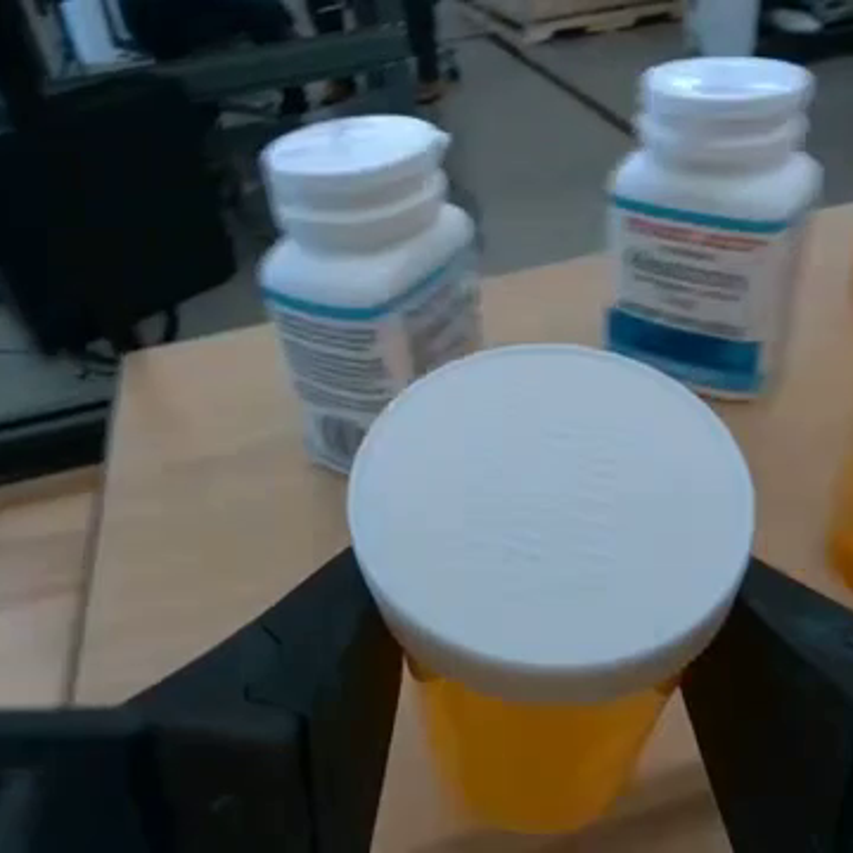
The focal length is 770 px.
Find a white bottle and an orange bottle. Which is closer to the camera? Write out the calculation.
White bottle: at (368, 280), depth: about 16.8 cm
Orange bottle: at (541, 619), depth: about 7.4 cm
Compare the depths: 7.4 < 16.8
Answer: orange bottle
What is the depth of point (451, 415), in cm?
9.0
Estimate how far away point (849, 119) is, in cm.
297.3
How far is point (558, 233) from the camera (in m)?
2.354
